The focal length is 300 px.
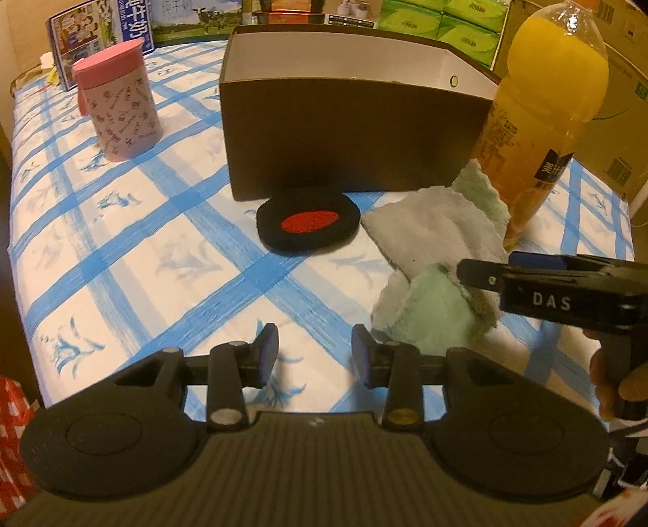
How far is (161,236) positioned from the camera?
244 millimetres

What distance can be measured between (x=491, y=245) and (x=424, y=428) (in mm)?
217

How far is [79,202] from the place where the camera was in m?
0.260

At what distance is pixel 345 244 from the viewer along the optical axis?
0.256 m

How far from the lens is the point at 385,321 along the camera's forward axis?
0.199 metres

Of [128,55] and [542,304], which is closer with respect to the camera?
[542,304]

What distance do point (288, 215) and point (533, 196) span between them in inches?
8.52

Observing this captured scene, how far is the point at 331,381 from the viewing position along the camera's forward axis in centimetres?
18.8

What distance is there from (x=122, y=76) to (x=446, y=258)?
372 mm

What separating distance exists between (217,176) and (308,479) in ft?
0.980

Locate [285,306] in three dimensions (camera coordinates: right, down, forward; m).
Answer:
(-0.023, 0.036, 0.218)

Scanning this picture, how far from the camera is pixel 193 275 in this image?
0.737 feet

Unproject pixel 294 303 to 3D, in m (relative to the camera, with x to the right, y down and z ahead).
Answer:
(-0.016, 0.034, 0.220)

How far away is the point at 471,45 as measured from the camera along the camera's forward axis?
1.517 feet

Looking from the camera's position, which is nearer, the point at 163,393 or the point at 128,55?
the point at 163,393

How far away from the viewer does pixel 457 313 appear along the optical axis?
0.625 feet

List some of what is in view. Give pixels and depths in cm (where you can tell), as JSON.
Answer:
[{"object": "juice bottle", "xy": [546, 101], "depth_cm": 15.0}, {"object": "open brown box", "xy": [344, 121], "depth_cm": 22.2}, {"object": "table", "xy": [121, 251], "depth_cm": 23.0}, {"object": "pink lidded cup", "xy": [118, 106], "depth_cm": 25.6}, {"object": "cloth", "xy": [438, 259]}]

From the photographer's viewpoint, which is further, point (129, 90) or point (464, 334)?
point (129, 90)
